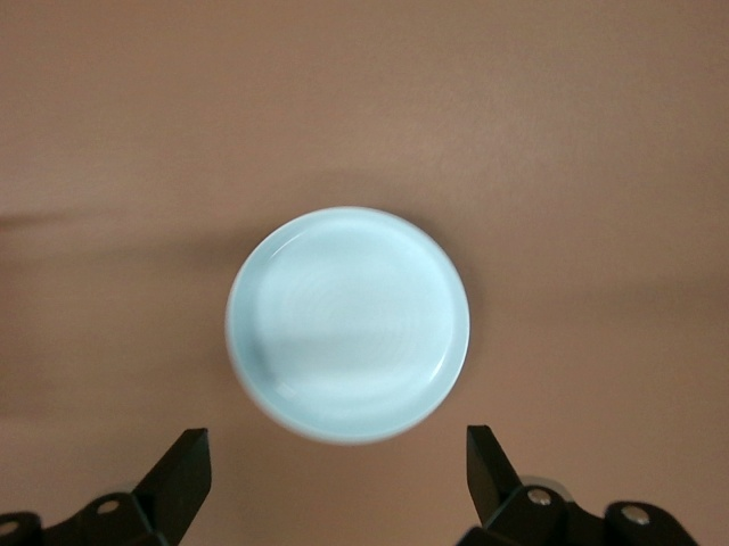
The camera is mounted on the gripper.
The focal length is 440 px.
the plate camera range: 34.9 cm
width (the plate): 18.8 cm
